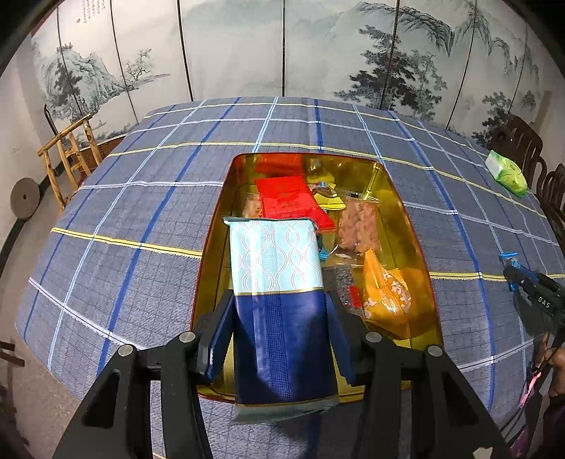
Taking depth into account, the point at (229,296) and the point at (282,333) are 0.03 m apart.
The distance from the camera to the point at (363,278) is 0.17 m.
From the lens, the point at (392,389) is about 0.05 m away.
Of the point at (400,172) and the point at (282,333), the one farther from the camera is the point at (400,172).
